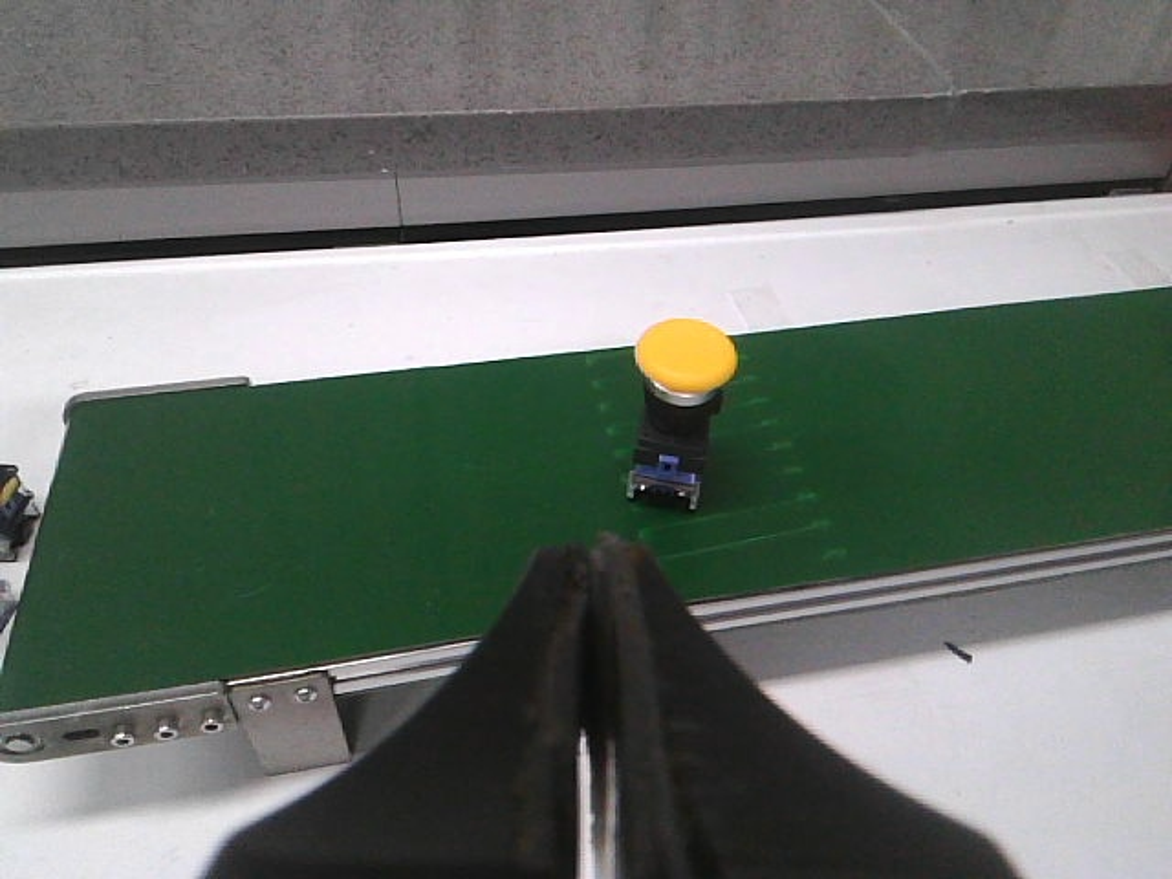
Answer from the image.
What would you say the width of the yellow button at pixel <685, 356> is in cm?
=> It measures about 3.9 centimeters.
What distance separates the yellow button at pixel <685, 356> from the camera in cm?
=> Approximately 34.2 centimeters.
